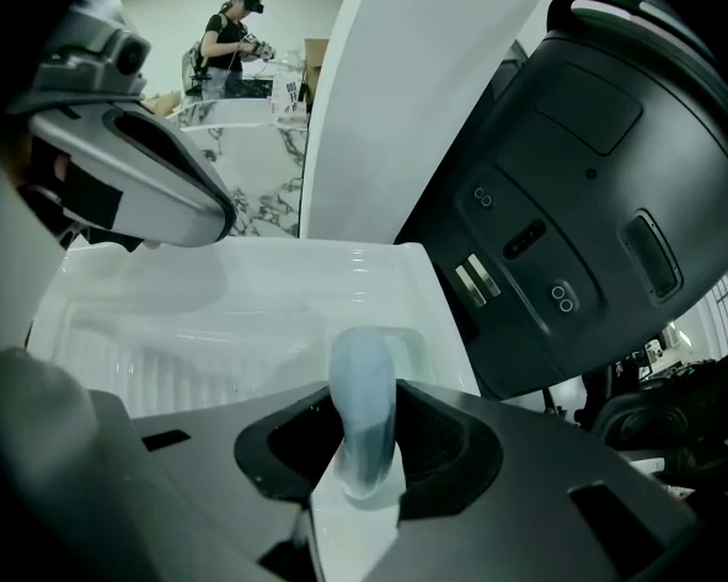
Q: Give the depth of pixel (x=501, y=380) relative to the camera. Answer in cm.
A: approx. 33.9 cm
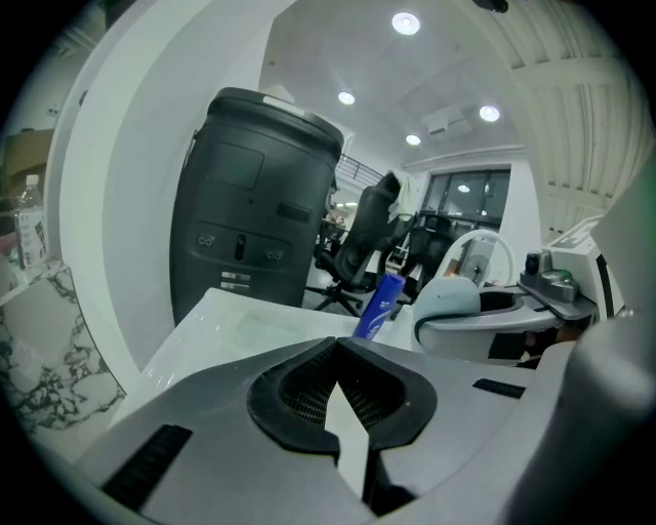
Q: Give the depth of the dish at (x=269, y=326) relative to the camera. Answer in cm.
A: approx. 27.5 cm
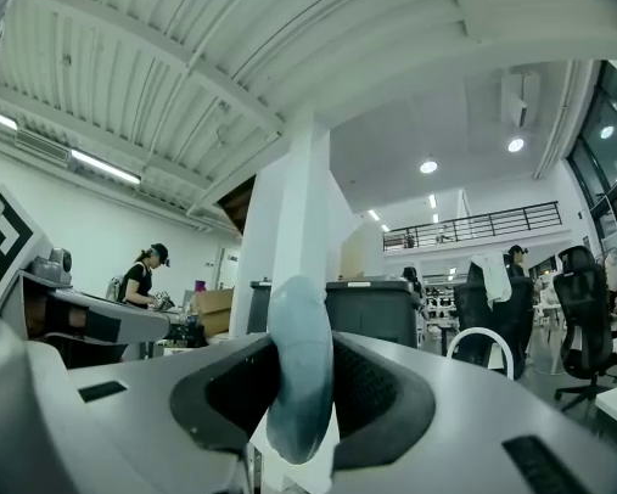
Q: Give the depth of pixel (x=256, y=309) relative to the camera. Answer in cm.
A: approx. 150.1 cm
